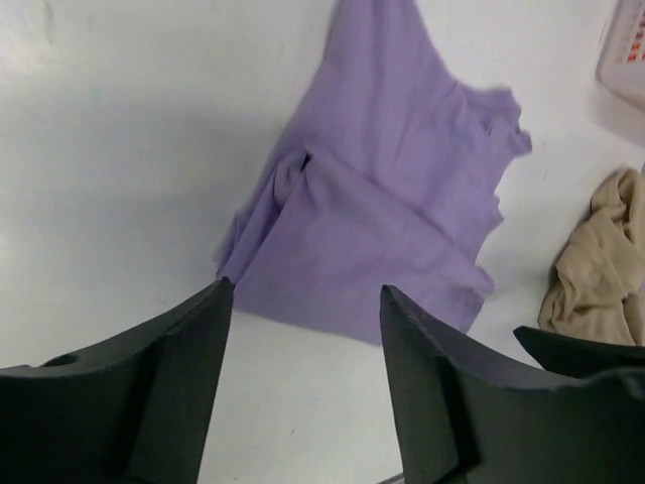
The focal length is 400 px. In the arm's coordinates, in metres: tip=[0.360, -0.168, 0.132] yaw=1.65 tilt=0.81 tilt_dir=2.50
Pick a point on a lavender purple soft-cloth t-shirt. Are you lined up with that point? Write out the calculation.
Lavender purple soft-cloth t-shirt: at (373, 197)
Spot straight below the gripper: (202, 224)
Error right in the image ≈ 0.096 m
Error up in the image ≈ 0.015 m
Image right, in the arm's axes = (cos(yaw), sin(yaw)) = (cos(1.65), sin(1.65)) = (-0.079, 0.997)
Image up, in the arm's axes = (-sin(yaw), cos(yaw)) = (-0.997, -0.079)
Move = error right × image right + error up × image up = 0.096 × (-0.079, 0.997) + 0.015 × (-0.997, -0.079) = (-0.023, 0.095) m
Goal = tip + move = (0.360, -0.168) + (-0.023, 0.095) = (0.337, -0.073) m
Length of the move = √((-0.023)² + 0.095²) = 0.098 m
Lined up (within 0.02 m)? 0.098 ≥ 0.02, so no
